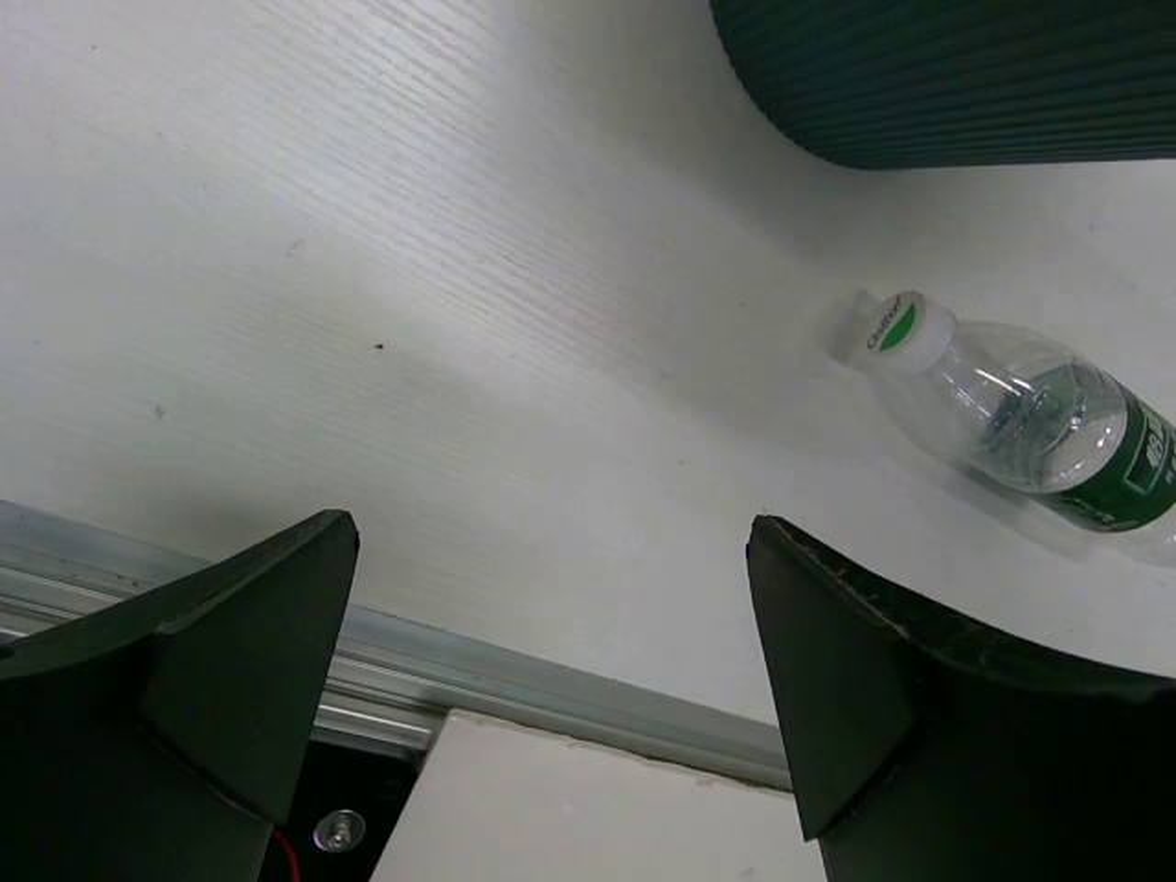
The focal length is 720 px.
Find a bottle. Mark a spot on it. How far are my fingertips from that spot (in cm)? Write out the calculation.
Where the fingertips would meet: pixel (548, 529), depth ~ 14.9 cm
Bottle: pixel (989, 395), depth ~ 29.9 cm
Forward = object depth - fingertip depth = 29.9 - 14.9 = 15.0 cm
Right of the fingertips ~ 17.9 cm
Down from the fingertips ~ -3.8 cm
Total distance = sqrt(forward**2 + right**2 + down**2) = sqrt(15.0**2 + 17.9**2 + (-3.8)**2) = 23.7 cm
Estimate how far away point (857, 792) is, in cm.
9.3
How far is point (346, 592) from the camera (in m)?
0.148
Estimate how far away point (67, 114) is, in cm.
21.3
